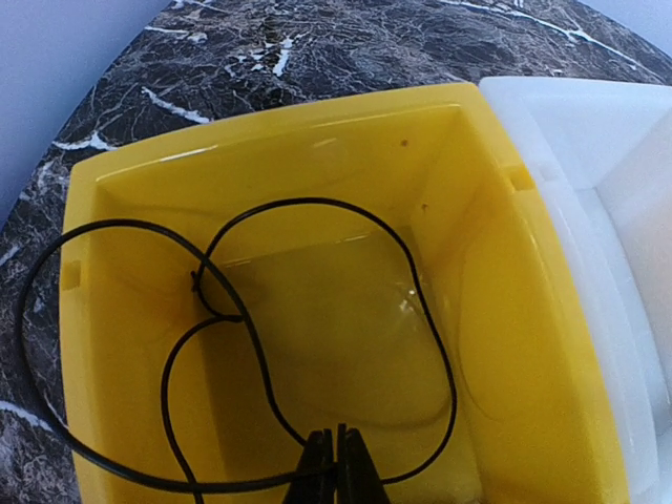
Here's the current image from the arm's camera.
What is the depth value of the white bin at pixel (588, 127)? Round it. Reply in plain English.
The image puts the white bin at pixel (588, 127) at a depth of 10 cm.
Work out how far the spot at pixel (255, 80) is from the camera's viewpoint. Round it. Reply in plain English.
Seen from the camera, the spot at pixel (255, 80) lies at a depth of 19 cm.
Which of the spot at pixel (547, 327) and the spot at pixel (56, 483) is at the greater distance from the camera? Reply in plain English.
Of the spot at pixel (547, 327) and the spot at pixel (56, 483), the one sitting further away is the spot at pixel (56, 483).
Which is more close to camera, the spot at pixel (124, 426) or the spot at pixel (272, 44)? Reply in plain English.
Between the spot at pixel (272, 44) and the spot at pixel (124, 426), the nearer to the camera turns out to be the spot at pixel (124, 426).
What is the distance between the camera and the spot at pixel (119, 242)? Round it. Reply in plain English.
The distance from the camera to the spot at pixel (119, 242) is 10 cm.
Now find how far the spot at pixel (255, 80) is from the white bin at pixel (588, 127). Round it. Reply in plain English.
The actual distance between the white bin at pixel (588, 127) and the spot at pixel (255, 80) is close to 18 cm.
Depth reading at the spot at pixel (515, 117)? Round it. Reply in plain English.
Relative to the camera, the spot at pixel (515, 117) sits at a depth of 9 cm.
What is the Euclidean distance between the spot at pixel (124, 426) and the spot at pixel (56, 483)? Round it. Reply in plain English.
The 3D distance between the spot at pixel (124, 426) and the spot at pixel (56, 483) comes to 11 cm.
